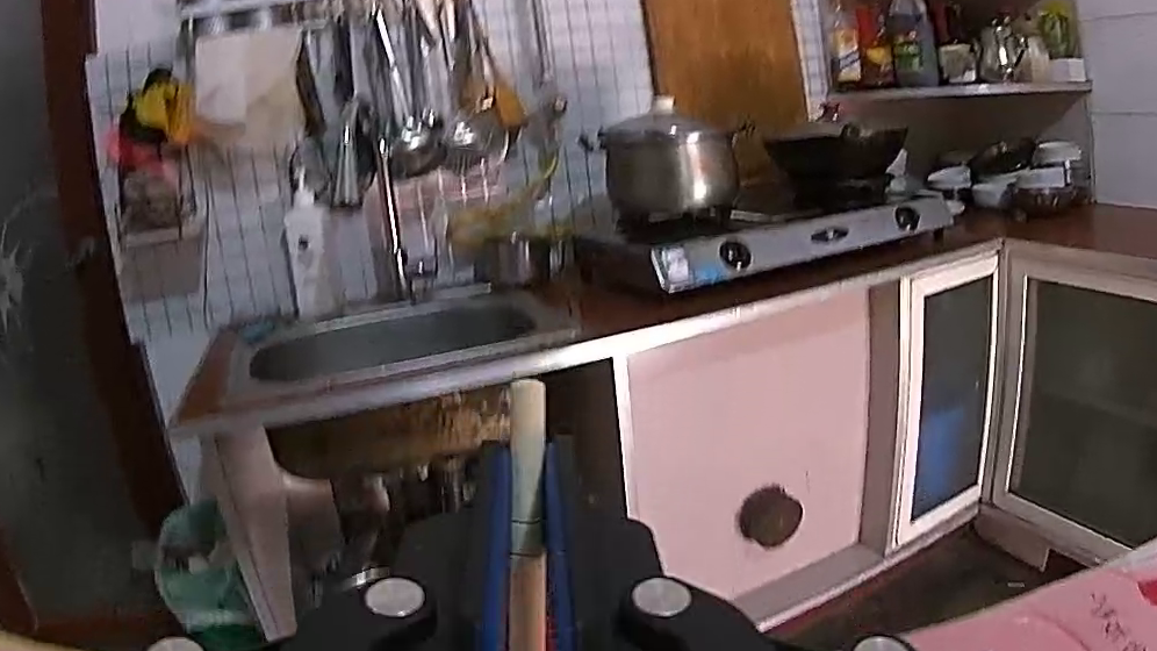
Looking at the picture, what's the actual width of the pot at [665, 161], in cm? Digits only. 22.5
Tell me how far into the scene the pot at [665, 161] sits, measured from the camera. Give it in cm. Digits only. 118.1
